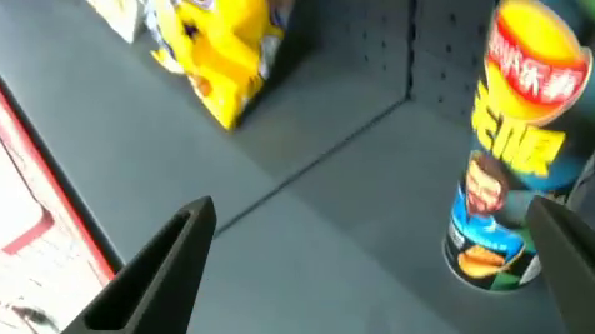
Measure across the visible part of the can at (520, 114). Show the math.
True size ≈ 5.4 cm
Opposite edges: (475, 91), (593, 152)
Size in the image = √((593 − 475)² + (152 − 91)²) = 133 px
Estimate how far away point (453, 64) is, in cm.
33.6
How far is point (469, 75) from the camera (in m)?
0.329
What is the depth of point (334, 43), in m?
0.437
